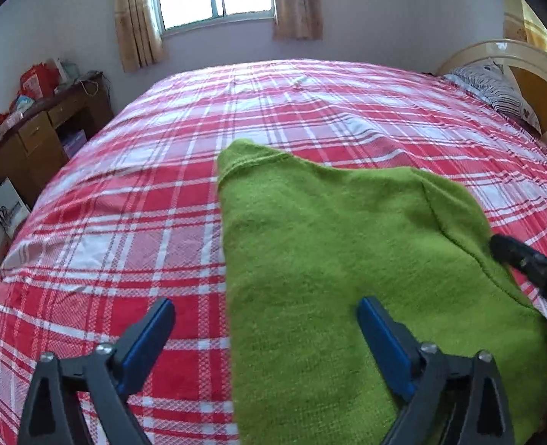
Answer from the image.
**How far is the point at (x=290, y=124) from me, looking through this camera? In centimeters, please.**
34.5 centimeters

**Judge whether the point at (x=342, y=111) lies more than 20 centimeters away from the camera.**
yep

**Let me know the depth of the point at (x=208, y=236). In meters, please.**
0.192 meters

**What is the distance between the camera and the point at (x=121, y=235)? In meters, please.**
0.196 meters

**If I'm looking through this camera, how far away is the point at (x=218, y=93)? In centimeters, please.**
53.0 centimeters

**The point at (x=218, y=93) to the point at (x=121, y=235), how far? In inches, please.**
19.0 inches

